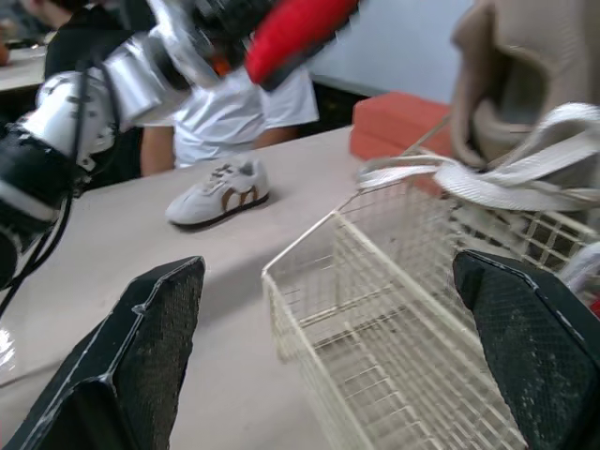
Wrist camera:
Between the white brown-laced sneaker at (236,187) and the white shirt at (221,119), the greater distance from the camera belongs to the white shirt.
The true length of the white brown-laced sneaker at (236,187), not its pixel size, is 5.9in.
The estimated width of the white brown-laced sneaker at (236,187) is 2.4in.
